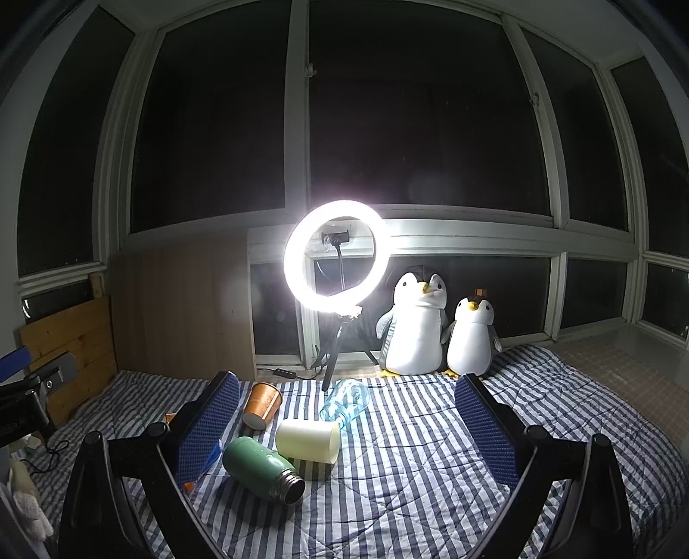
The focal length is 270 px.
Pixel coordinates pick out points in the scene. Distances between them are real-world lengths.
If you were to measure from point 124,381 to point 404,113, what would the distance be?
1237 mm

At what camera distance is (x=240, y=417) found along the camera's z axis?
0.51 m

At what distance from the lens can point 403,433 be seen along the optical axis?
462 millimetres

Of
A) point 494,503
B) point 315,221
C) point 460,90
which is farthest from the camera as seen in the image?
point 460,90

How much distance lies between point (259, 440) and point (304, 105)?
35.51 inches

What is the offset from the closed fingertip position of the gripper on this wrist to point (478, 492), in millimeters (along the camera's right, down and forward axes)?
(201, 261, 158)

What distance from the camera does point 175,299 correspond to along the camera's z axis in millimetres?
636

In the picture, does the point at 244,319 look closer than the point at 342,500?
No

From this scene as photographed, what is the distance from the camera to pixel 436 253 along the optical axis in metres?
0.74

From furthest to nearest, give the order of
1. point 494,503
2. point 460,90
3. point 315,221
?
point 460,90 > point 315,221 > point 494,503

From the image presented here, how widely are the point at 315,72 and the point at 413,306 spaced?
84.7 centimetres

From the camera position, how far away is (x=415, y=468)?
366 mm

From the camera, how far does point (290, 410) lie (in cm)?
55.5

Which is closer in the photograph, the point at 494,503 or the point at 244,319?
the point at 494,503

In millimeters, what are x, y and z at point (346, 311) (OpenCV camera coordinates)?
(2, 34, 685)

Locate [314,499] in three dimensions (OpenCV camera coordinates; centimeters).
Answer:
(-4.8, 30.6, 31.7)

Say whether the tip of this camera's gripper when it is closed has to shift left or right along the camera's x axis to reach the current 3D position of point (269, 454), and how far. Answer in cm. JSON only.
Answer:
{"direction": "left", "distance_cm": 11.5}

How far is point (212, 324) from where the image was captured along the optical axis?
0.66 metres

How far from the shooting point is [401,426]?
19.10 inches

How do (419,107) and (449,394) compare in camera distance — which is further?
(419,107)

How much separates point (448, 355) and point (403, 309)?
0.18 m

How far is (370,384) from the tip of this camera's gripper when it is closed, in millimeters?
555

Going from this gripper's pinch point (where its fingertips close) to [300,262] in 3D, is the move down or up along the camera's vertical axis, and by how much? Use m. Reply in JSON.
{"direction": "up", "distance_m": 0.113}

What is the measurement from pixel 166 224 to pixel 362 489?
896 millimetres

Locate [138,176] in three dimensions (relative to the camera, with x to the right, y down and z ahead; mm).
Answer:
(-739, -434, 656)

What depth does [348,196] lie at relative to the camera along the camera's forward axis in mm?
767

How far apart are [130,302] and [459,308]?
3.158ft
